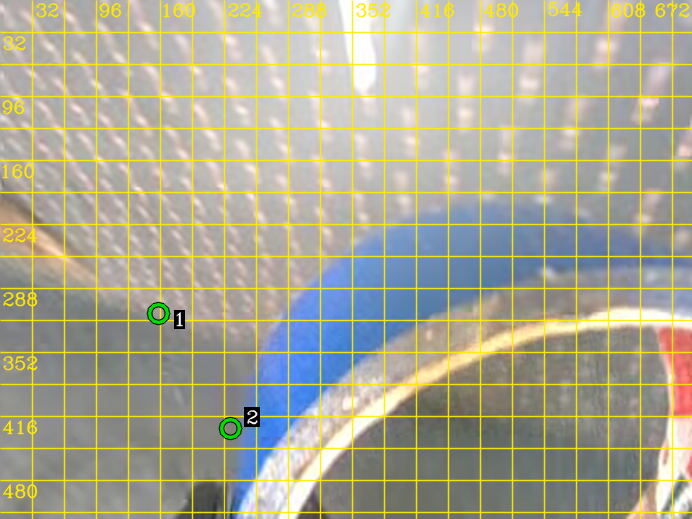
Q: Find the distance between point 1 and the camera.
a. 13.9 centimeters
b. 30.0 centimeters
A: b
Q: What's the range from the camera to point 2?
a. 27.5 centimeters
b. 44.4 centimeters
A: a
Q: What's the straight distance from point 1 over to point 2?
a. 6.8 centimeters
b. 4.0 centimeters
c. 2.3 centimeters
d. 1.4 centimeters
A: a
